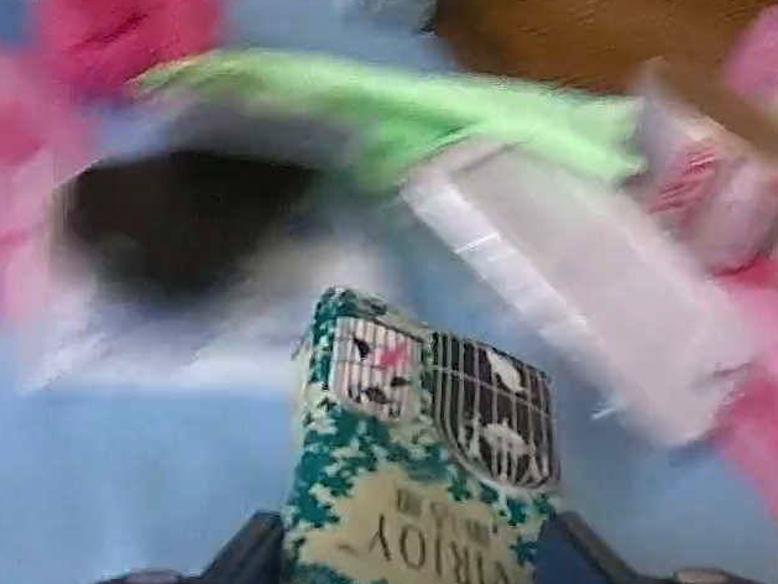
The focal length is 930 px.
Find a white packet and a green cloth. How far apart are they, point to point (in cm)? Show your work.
White packet: at (568, 276), depth ≈ 25.8 cm
Green cloth: at (408, 102), depth ≈ 27.6 cm
Gap across the image ≈ 7.1 cm
Depth gap = 27.6 - 25.8 = 1.8 cm
Straight-line distance = √(gap across the image² + depth gap²) = √(7.1² + 1.8²) = 7.3 cm
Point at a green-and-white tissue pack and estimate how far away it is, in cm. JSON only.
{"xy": [428, 498], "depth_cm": 15.8}
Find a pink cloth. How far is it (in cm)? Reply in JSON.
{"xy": [123, 15], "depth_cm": 26.6}
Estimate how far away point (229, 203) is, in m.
0.224
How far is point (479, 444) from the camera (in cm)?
17.2
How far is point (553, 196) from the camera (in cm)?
27.8
